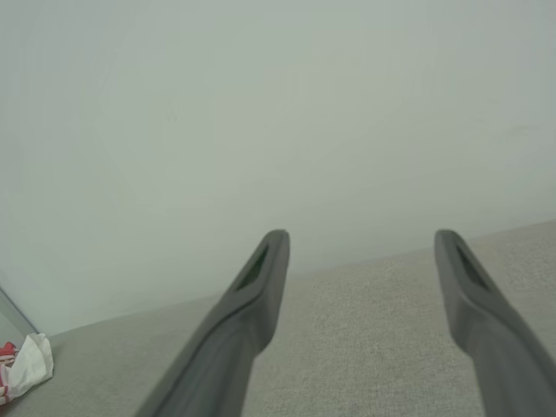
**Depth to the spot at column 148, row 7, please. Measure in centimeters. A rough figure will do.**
62 centimeters

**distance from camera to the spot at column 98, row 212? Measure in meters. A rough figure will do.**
0.82 meters

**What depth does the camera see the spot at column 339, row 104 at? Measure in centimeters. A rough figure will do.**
58 centimeters

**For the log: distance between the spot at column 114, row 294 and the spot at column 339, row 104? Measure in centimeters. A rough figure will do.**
66 centimeters

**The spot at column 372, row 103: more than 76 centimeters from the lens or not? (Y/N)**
N

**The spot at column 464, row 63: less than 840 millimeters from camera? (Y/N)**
Y

